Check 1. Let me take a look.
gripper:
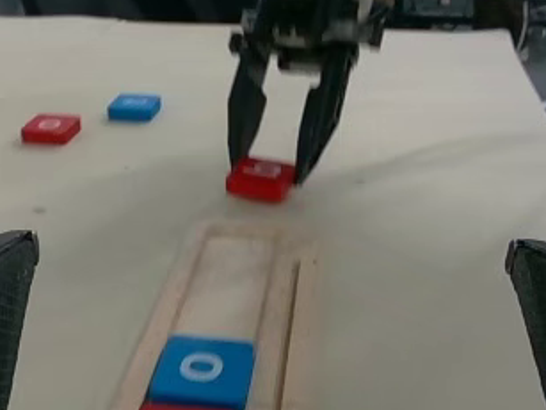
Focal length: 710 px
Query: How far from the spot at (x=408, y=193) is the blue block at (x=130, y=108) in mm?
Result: Just about 214 millimeters.
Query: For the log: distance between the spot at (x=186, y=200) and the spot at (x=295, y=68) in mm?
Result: It's about 96 millimeters.
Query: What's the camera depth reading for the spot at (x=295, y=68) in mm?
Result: Around 378 millimeters.
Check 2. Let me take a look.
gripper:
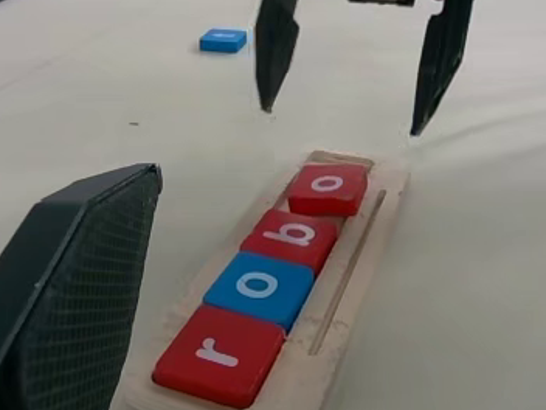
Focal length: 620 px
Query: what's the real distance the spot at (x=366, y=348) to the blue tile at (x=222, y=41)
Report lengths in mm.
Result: Roughly 344 millimeters.
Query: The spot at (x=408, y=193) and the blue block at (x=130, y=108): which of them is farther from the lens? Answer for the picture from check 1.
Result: It's the blue block at (x=130, y=108).
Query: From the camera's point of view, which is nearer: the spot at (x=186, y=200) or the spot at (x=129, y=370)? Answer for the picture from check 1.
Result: The spot at (x=129, y=370) is closer.
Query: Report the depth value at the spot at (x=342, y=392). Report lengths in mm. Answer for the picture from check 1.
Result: Maybe 259 millimeters.
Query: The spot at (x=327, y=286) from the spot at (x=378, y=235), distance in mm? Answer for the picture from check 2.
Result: The distance is about 49 millimeters.
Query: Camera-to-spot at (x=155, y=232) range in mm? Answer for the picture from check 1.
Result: Roughly 365 millimeters.
